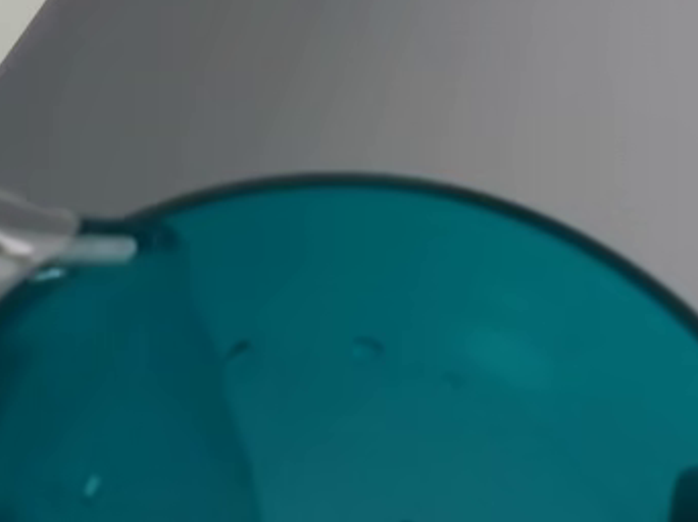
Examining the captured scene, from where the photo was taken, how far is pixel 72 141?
1.442 ft

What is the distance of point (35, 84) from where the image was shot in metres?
0.449

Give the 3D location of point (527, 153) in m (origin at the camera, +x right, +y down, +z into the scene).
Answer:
(0.061, -0.036, 0.421)

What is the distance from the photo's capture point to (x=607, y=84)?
0.426 meters

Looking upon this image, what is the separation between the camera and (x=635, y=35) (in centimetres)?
43.1

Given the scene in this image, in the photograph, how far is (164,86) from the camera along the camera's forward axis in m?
0.443

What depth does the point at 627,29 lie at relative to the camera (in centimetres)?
43.2

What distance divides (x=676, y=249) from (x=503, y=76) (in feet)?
0.275

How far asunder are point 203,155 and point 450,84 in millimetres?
90

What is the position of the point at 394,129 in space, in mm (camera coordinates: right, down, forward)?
(16, -46, 428)

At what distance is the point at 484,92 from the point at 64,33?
6.18 inches

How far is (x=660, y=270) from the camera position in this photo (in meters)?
0.403

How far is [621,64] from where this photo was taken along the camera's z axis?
1.405 ft

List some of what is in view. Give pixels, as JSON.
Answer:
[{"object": "tipped teal cup", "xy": [341, 435]}]
